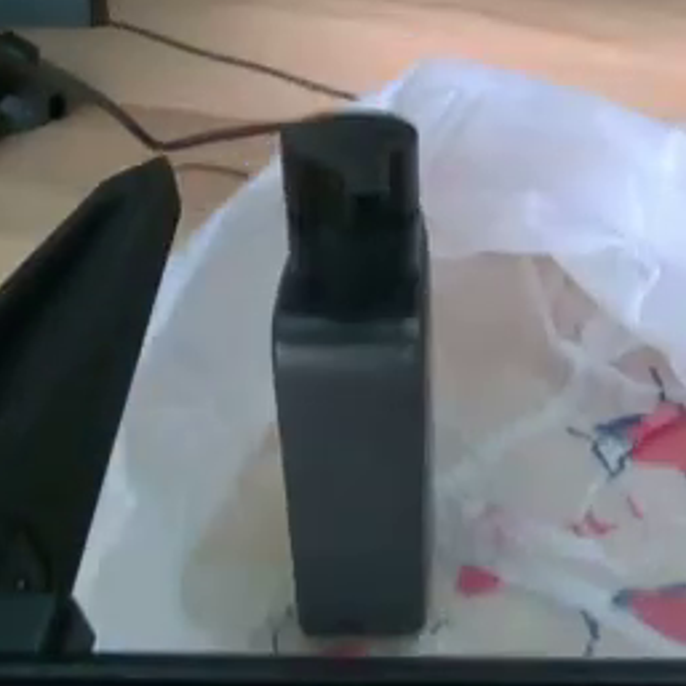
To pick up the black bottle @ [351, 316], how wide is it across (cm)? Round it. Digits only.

3

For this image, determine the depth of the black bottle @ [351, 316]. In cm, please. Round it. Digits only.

20

